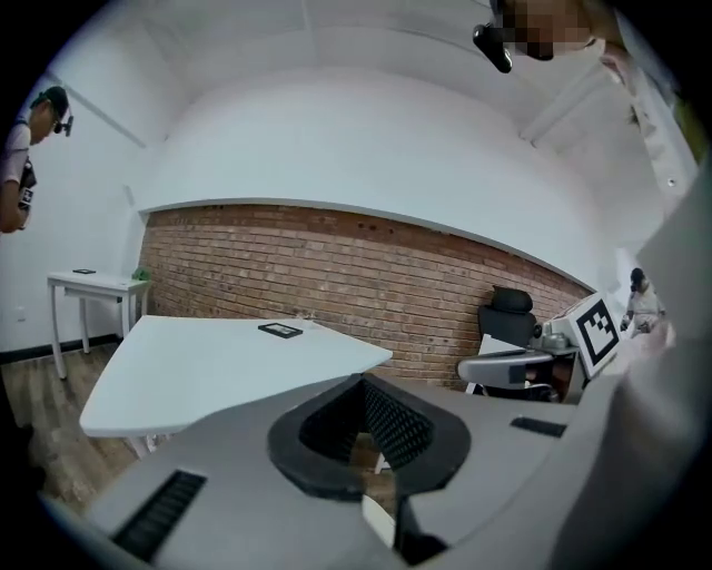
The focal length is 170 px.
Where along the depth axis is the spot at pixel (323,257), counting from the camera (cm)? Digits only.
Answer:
100.5
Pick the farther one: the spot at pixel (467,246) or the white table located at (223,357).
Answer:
spot at pixel (467,246)
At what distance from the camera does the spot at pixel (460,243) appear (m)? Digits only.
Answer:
1.020
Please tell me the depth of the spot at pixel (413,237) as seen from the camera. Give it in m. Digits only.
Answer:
1.016
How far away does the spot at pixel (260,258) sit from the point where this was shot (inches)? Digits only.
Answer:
39.4
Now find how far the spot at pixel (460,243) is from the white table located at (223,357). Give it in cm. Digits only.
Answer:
132.9
